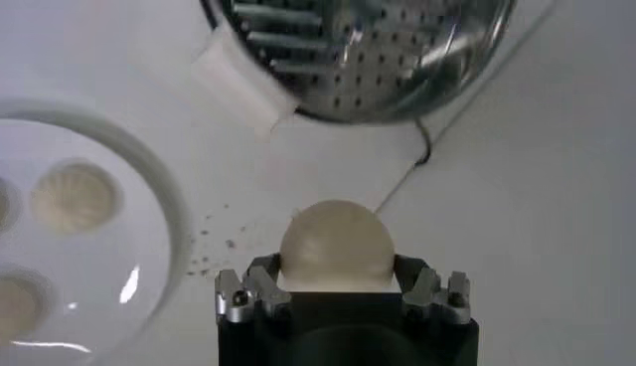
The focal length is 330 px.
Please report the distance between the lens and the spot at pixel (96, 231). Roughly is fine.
about 42 cm
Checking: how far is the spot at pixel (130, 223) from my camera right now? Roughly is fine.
about 42 cm
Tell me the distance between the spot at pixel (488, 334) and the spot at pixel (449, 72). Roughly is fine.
about 63 cm
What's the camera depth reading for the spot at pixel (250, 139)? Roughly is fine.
about 47 cm
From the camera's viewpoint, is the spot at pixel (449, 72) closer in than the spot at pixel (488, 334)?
yep
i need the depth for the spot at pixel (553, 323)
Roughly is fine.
about 77 cm
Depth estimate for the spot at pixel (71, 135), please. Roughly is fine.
about 37 cm
